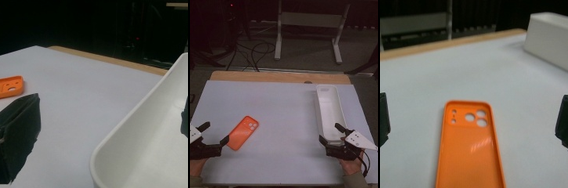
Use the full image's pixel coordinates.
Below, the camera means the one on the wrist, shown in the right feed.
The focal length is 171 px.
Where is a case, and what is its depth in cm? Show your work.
Location: (471, 153)
Endpoints: (440, 144), (497, 144)
Apparent span = 497 - 440 = 57 px
Actual span ≈ 7.7 cm
Depth = focal length * actual span / apparent span = 171 * 7.7 / 57 = 23.1 cm
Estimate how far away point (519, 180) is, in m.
0.20
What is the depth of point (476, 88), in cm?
33.7
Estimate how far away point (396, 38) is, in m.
2.16
